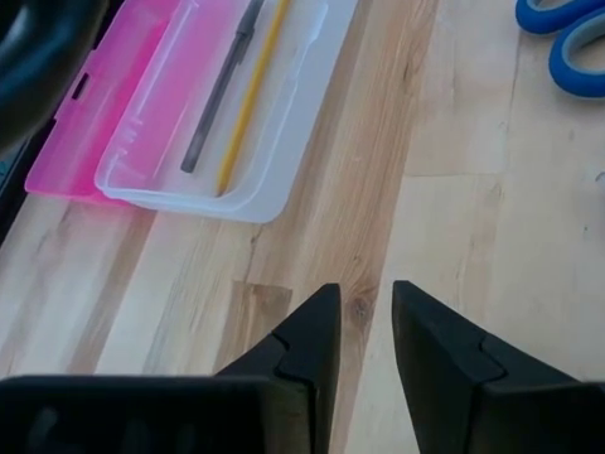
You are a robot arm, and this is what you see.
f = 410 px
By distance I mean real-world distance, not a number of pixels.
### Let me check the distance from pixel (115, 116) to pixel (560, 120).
approx 357 millimeters

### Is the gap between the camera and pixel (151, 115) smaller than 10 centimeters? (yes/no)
no

